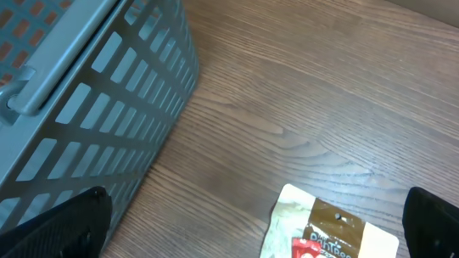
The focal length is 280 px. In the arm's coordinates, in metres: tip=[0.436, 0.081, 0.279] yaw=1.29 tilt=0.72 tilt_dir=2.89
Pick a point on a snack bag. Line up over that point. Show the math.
Snack bag: pixel (306, 219)
Going straight down, the gripper lands at: (257, 187)
Gap right in the image: about 0.063 m
Gap up in the image: about -0.038 m
Image right, in the arm's axes = (cos(yaw), sin(yaw)) = (cos(1.29), sin(1.29)) = (0.277, 0.961)
Image up, in the arm's axes = (-sin(yaw), cos(yaw)) = (-0.961, 0.277)
Move = gap right * image right + gap up * image up = 0.063 * (0.277, 0.961) + (-0.038) * (-0.961, 0.277) = (0.054, 0.050) m
Target = tip + move = (0.436, 0.081) + (0.054, 0.050) = (0.490, 0.131) m
Distance to move = sqrt(0.054^2 + 0.050^2) = 0.074 m
Already lined up (within 0.02 m)? 0.074 >= 0.02, so no
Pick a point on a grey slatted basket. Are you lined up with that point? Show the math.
Grey slatted basket: pixel (86, 109)
Going straight down, the gripper lands at: (257, 187)
Gap right in the image: about -0.108 m
Gap up in the image: about 0.050 m
Image right, in the arm's axes = (cos(yaw), sin(yaw)) = (cos(1.29), sin(1.29)) = (0.277, 0.961)
Image up, in the arm's axes = (-sin(yaw), cos(yaw)) = (-0.961, 0.277)
Move = gap right * image right + gap up * image up = -0.108 * (0.277, 0.961) + 0.050 * (-0.961, 0.277) = (-0.078, -0.090) m
Target = tip + move = (0.436, 0.081) + (-0.078, -0.090) = (0.358, -0.009) m
Distance to move = sqrt((-0.078)^2 + (-0.090)^2) = 0.119 m
Lined up (within 0.02 m)? 0.119 >= 0.02, so no
